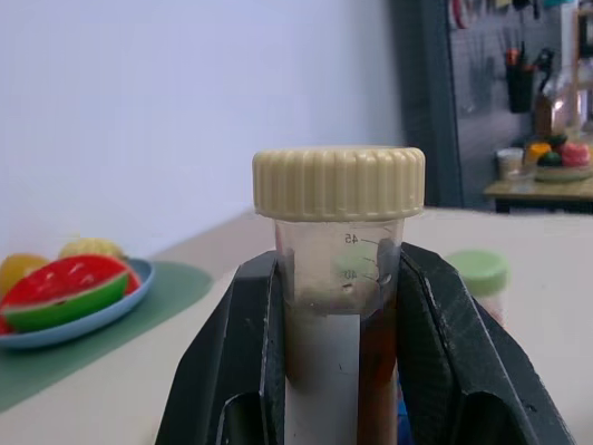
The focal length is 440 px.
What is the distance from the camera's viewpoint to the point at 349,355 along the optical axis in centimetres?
8.2

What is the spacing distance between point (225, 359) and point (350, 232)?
0.030 m

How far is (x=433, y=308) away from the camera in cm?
7.1

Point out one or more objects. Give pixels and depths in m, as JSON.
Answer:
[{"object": "brown tube", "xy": [338, 320], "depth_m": 0.082}]

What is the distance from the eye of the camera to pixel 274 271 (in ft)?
0.290

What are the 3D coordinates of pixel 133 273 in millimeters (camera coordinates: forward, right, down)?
(539, -202, 64)

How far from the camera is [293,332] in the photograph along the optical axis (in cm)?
8.6

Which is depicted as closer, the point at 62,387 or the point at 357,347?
the point at 357,347

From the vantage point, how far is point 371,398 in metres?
0.084

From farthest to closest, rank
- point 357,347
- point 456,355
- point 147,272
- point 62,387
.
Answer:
1. point 147,272
2. point 62,387
3. point 357,347
4. point 456,355

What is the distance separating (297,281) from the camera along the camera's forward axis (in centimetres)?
8.3

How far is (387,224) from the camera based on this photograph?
3.08 inches

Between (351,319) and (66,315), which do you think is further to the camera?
(66,315)

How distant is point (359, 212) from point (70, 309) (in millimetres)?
488

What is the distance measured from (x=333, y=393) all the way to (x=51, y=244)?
2.094ft

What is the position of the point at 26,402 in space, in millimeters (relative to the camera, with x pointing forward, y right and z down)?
(397, -249, 166)

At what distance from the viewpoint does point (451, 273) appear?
79 mm

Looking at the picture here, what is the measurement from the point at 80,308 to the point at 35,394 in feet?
0.332
